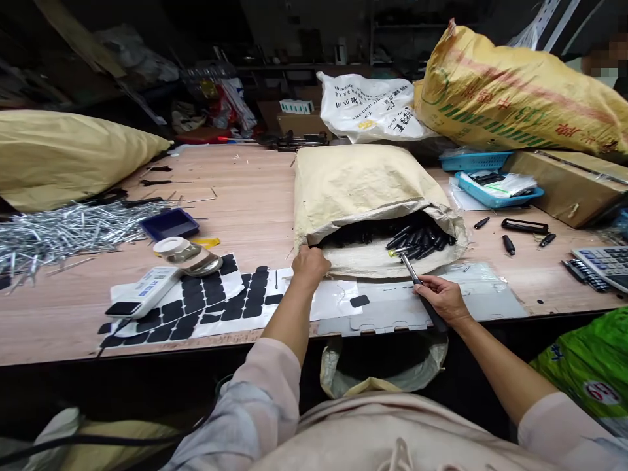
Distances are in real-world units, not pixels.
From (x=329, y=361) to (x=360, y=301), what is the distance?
0.541ft

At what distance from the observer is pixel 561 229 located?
453 mm

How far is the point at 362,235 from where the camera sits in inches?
21.84

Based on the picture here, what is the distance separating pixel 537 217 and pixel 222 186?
1100 mm

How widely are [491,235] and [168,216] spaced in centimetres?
94.8

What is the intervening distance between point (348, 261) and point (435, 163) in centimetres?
67.9

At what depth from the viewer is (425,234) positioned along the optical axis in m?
0.503

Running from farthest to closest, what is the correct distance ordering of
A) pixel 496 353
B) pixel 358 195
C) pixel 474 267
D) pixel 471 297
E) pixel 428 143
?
1. pixel 428 143
2. pixel 358 195
3. pixel 474 267
4. pixel 471 297
5. pixel 496 353

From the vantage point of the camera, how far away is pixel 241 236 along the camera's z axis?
2.222 feet

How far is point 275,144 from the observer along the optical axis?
108.5cm

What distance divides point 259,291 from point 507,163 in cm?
90.9

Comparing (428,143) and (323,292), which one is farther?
(428,143)

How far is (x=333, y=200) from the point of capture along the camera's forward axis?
0.564 metres

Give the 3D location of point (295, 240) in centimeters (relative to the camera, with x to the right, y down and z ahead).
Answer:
(-4.2, 1.7, 57.0)

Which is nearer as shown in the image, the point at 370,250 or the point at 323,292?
the point at 323,292

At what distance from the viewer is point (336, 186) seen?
57.4cm

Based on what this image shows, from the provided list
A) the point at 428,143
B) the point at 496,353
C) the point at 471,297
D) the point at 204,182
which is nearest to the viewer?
the point at 496,353

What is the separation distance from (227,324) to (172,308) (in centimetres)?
14.2

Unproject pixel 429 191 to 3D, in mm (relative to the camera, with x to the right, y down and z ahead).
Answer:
(323, -168, 532)

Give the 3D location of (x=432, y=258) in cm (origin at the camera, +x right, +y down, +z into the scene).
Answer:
(29.1, 7.8, 46.8)

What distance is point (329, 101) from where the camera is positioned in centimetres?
92.6

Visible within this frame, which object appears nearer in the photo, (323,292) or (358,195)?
(323,292)

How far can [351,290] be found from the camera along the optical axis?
46.1 centimetres
